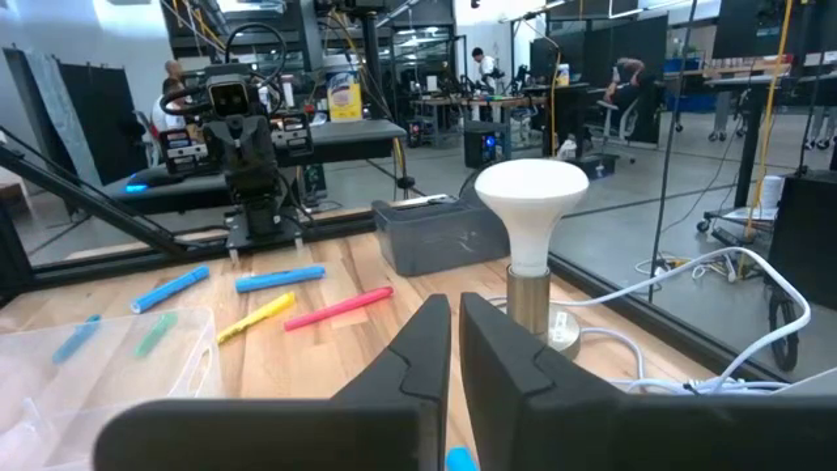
<question>If depth is the z coordinate along the optical axis, pointing away from the lens, is the depth of the pink marker at x=368, y=298 higher than that of the lamp at x=530, y=189? Return JSON.</question>
<answer>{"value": "yes"}</answer>
<question>If a portrait-mode effect kept the foreground crisp and blurred the background, which of the pink marker at x=368, y=298 or the lamp at x=530, y=189 would end up blurrier? Return JSON.</question>
<answer>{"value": "the pink marker"}</answer>
<question>Which sideways nudge to the pink marker at x=368, y=298 is the risky one with the lamp at x=530, y=189 nearby, right or left from the camera's view? Return JSON.</question>
<answer>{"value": "right"}</answer>
<question>After swapping the lamp at x=530, y=189 with the pink marker at x=368, y=298, is the pink marker at x=368, y=298 on the right or left side of the lamp at x=530, y=189, as seen by the camera? Return JSON.</question>
<answer>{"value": "right"}</answer>
<question>Sweeping upward from the bottom border of the picture, would the lamp at x=530, y=189 be reached before the pink marker at x=368, y=298? Return JSON.</question>
<answer>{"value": "no"}</answer>
